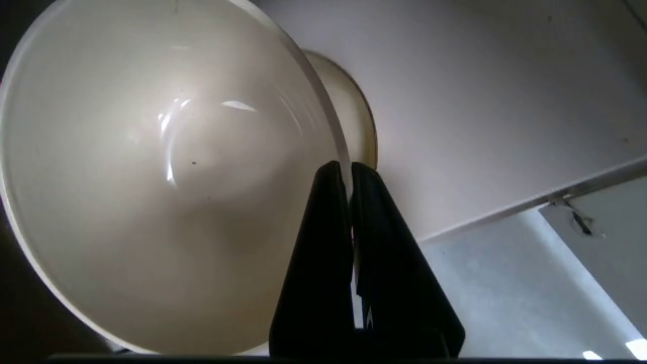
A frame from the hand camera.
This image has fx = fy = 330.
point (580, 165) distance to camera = 16.4cm
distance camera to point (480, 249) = 53.0cm
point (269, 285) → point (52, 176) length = 10.7cm
